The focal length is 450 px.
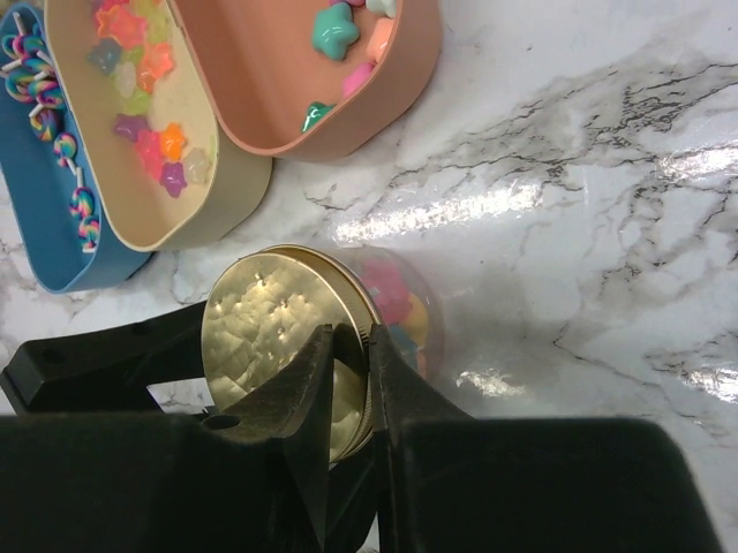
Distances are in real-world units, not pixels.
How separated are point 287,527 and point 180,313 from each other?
0.152m

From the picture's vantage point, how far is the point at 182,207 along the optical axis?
0.913 feet

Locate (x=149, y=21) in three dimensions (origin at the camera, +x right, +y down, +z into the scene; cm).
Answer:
(-13.7, -15.8, 27.4)

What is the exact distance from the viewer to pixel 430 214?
0.201m

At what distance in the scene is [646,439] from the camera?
0.033 metres

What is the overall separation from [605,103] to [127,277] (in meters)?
0.296

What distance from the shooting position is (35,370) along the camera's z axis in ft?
0.503

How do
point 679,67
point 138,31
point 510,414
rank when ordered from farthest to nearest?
point 138,31
point 510,414
point 679,67

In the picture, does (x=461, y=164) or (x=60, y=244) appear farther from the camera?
(x=60, y=244)

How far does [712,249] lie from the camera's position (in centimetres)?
15.0

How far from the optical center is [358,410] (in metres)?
0.148

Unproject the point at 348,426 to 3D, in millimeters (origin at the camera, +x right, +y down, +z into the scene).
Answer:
(-8, 49, 151)

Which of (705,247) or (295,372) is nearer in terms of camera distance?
(295,372)

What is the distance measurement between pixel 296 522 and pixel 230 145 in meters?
0.182

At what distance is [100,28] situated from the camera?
0.939ft

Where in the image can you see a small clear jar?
[404,311]

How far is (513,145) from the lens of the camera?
18.0cm

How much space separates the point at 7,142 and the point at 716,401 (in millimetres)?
446
